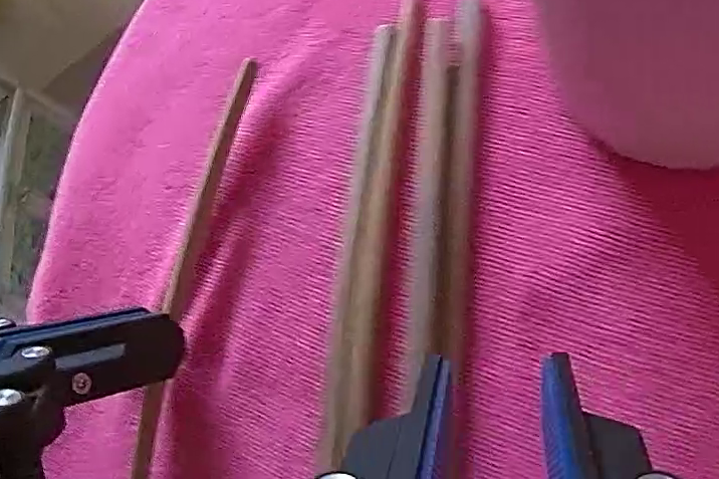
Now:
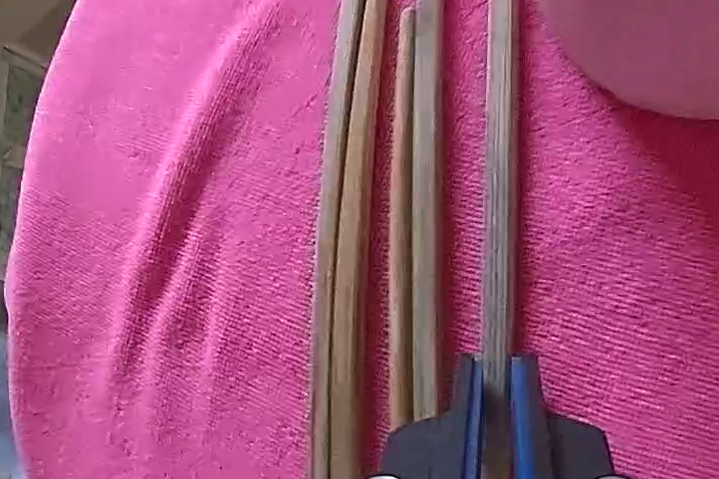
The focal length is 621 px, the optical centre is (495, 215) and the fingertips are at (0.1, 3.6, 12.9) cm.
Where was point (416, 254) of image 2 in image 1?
[428, 285]
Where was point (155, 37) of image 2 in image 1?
[191, 82]
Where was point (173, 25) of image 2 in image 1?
[208, 73]
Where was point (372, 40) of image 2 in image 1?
[396, 94]
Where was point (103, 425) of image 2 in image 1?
[115, 439]
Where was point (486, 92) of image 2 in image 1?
[497, 143]
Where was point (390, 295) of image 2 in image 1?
[403, 322]
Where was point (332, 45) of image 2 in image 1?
[361, 97]
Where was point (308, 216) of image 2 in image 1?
[329, 250]
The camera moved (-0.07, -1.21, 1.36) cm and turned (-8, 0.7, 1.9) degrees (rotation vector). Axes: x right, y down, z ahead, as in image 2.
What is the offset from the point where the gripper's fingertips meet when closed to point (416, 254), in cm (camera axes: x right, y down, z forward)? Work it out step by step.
Same point in image 1: (428, 285)
Lens distortion: small
Corrected for the turn = (428, 285) rotated by (8, -0.7, -1.9) degrees = (422, 200)
Disparity in y = 200 - 254 = -54 px
Pixels from centre = 200 - 215 = -15 px
Depth = (focal length * move down - pixels from centre * move ahead) / disparity = (621 * (-1.21) - (-15) * 1.36) / (-54) = (-751.41 - (-20.4)) / (-54) = -731.01 / (-54) = 13.5 cm
Right of the camera = (x - centre x) * depth / focal length = (416 - 495) * 13.5 / 621 = -1.7 cm
Down from the camera = (y - centre y) * depth / focal length = (254 - 215) * 13.5 / 621 = 0.8 cm
Offset = (right, down, depth) - fingertips = (-1.7, 0.8, 13.5) - (0.1, 3.6, 12.9) = (-1.8, -2.8, 0.6) cm
Between the fingers? no
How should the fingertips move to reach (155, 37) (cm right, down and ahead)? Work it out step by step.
Same point in image 1: (191, 82)
Lens distortion: too large to triangulate
Depth ≈ 17.3 cm
Right of the camera ≈ -11.0 cm
Down from the camera ≈ -5.8 cm
Offset = (right, down, depth) - fingertips = (-11.0, -5.8, 17.3) - (0.1, 3.6, 12.9) = (-11.1, -9.4, 4.4) cm
Between the fingers? no
